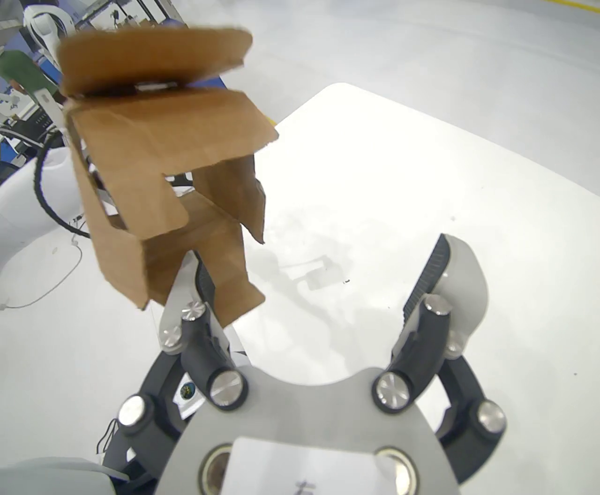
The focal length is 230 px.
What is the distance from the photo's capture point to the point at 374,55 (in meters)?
1.893

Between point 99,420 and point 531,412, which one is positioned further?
point 99,420

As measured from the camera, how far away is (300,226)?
0.462m

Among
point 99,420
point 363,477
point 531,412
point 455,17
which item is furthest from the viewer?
point 455,17

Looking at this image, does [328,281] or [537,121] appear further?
[537,121]

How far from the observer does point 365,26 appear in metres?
2.189

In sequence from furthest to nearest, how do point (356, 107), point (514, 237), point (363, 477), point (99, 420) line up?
point (99, 420) > point (356, 107) > point (514, 237) > point (363, 477)

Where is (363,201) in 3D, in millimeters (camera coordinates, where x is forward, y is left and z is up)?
(447, -114, 64)

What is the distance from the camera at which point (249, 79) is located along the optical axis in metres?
2.462

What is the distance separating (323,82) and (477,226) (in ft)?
6.761

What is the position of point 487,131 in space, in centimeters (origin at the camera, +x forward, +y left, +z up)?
(120.5, -98.8, 55.6)

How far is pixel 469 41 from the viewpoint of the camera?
1608 mm

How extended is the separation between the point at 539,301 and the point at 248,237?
493mm

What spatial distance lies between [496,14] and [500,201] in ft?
8.188

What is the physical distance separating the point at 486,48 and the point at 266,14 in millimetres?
3335

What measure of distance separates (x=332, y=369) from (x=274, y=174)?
43.4 centimetres

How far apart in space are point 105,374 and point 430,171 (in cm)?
179.0

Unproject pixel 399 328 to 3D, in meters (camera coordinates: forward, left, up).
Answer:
(0.328, -0.137, -0.139)

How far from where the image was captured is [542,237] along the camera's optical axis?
326mm

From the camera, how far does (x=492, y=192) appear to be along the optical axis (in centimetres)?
38.1

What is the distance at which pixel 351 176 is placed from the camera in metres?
0.487

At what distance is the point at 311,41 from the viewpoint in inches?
93.91

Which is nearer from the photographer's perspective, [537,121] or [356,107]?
[356,107]
